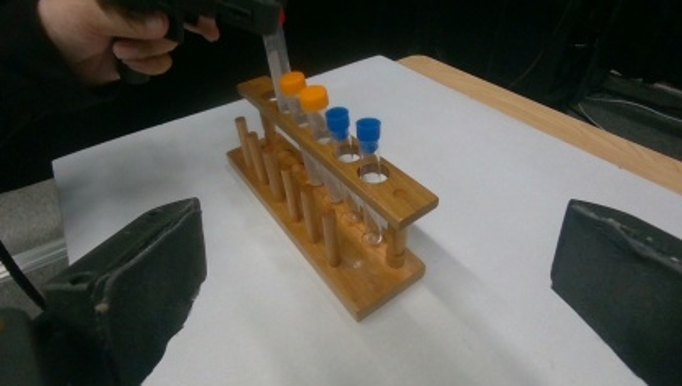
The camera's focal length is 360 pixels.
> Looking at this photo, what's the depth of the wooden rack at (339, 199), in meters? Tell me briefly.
Maybe 0.326 meters.
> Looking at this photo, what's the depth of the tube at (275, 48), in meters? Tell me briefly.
Maybe 0.281 meters.
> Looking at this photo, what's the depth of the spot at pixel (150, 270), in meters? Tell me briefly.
Maybe 0.068 meters.
